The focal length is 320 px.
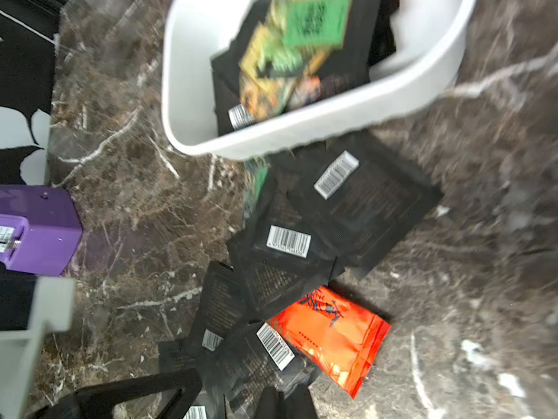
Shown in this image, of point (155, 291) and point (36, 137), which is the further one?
point (36, 137)

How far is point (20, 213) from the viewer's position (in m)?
0.43

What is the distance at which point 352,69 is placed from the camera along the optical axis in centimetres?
21.3

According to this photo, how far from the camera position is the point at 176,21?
0.976 feet

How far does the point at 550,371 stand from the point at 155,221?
1.189ft

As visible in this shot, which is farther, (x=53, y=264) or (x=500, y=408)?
(x=53, y=264)

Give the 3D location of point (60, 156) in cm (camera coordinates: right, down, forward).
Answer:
(-37.0, -8.3, 54.4)

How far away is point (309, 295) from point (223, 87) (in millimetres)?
200

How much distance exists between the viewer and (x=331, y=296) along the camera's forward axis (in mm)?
230

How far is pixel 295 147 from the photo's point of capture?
10.78 inches

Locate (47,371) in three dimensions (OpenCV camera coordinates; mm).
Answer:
(-342, 223, 472)

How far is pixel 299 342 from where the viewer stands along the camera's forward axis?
0.782 feet

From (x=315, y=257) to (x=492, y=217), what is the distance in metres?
0.11

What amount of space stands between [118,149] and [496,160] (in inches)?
17.10

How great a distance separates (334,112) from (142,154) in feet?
0.98

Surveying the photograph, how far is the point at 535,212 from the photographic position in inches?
7.19

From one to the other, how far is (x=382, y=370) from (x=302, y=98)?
0.19 m

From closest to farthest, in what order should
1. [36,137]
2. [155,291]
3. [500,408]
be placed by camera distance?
[500,408]
[155,291]
[36,137]

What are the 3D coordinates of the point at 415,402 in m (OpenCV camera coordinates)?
(0.087, 0.115, 0.203)

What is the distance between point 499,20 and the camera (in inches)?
8.12

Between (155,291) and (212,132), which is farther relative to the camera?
(155,291)

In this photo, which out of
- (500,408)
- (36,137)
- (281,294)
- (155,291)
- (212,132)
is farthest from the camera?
(36,137)

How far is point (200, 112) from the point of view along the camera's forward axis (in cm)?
30.9
